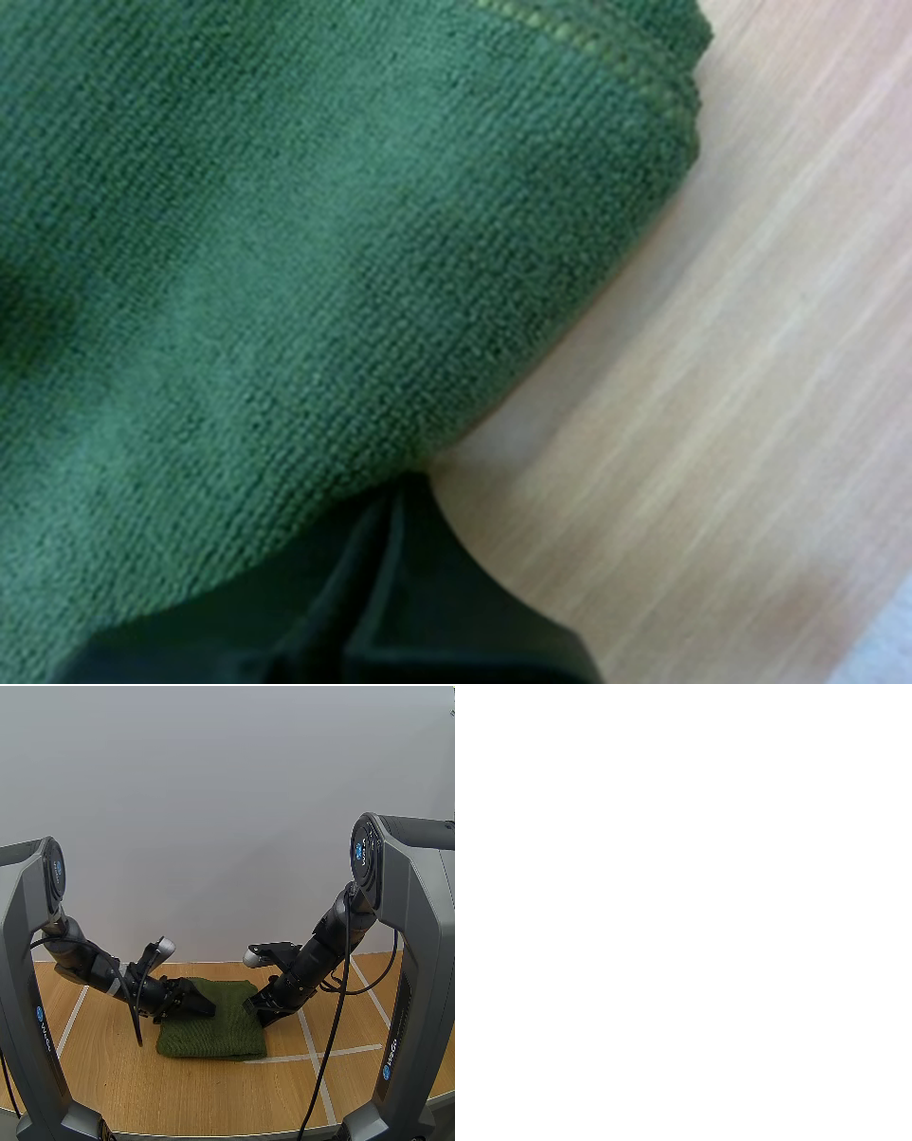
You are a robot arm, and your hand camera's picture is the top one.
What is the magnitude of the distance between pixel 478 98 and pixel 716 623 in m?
0.105

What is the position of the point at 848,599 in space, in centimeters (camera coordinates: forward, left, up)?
(9.7, -6.8, -4.5)

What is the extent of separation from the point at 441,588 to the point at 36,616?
86 millimetres

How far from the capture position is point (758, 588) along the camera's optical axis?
101mm

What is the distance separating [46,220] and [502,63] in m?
0.093

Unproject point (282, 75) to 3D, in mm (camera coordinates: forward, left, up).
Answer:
(110, 36, 54)

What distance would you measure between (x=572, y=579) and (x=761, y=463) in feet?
0.141

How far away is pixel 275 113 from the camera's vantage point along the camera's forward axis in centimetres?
11.0

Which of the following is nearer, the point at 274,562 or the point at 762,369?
the point at 274,562

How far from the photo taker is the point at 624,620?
0.107 meters

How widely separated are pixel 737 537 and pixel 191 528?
3.92 inches

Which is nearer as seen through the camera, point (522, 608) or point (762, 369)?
point (522, 608)

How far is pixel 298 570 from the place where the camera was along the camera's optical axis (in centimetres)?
7.1

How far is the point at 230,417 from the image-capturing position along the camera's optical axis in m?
0.098

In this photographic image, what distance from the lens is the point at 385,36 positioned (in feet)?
0.342

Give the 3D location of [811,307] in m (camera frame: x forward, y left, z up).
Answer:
(0.104, -0.066, 0.007)

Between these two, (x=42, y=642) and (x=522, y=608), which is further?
(x=42, y=642)

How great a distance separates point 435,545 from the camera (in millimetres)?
82

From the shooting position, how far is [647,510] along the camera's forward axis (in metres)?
0.108

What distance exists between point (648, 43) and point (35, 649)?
15.5 cm

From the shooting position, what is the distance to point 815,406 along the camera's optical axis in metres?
0.102
